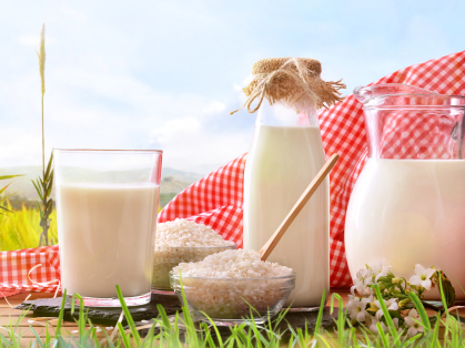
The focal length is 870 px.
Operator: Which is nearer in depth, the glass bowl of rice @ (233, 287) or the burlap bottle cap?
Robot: glass bowl of rice
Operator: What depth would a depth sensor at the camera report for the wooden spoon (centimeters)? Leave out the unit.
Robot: 62.8
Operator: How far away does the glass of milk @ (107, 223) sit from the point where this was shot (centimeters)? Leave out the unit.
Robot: 62.4
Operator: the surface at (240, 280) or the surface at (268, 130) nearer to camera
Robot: surface at (240, 280)
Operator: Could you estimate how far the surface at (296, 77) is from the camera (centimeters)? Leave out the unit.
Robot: 64.9
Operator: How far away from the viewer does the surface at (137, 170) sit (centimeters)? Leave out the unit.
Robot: 63.0
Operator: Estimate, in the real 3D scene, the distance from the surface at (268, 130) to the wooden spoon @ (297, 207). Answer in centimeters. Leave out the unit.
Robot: 7.0
